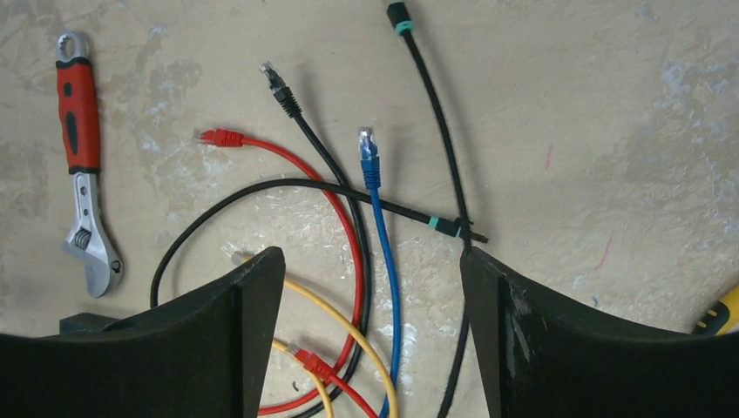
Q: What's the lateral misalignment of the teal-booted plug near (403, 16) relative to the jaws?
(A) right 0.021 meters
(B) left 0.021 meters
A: (A)
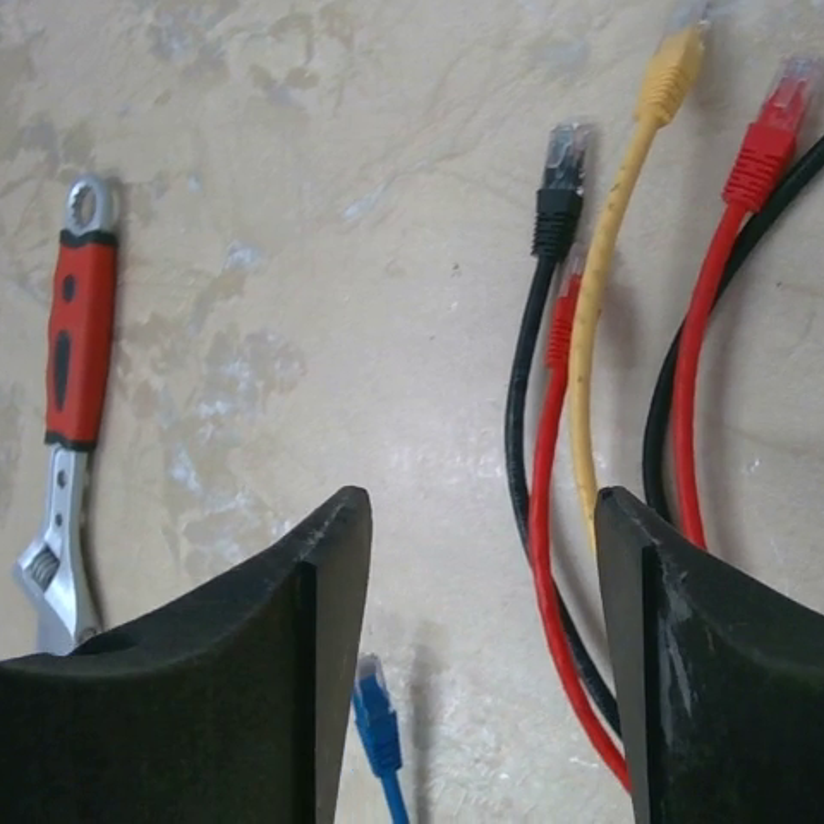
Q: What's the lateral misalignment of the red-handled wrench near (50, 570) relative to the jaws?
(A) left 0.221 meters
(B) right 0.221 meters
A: (A)
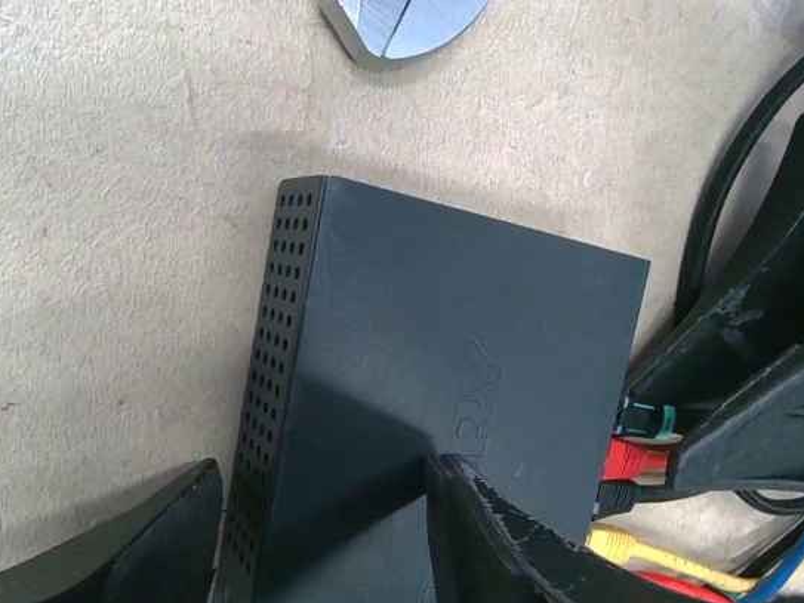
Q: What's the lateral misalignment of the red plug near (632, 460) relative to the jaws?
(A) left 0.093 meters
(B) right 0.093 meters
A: (B)
